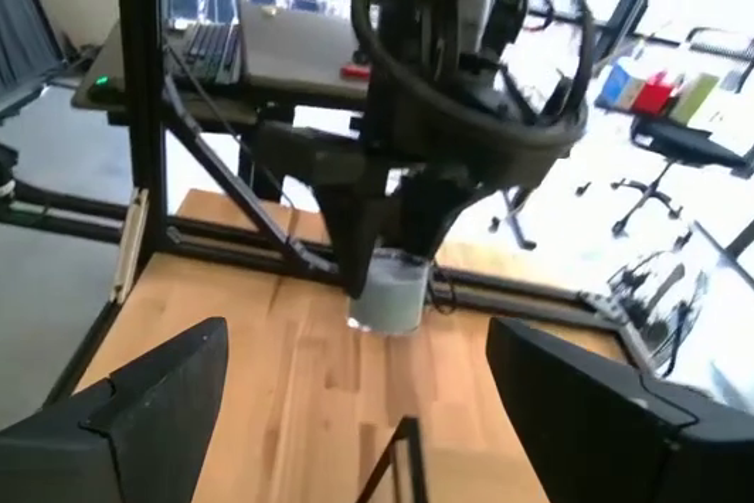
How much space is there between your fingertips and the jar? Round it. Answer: About 7 inches.
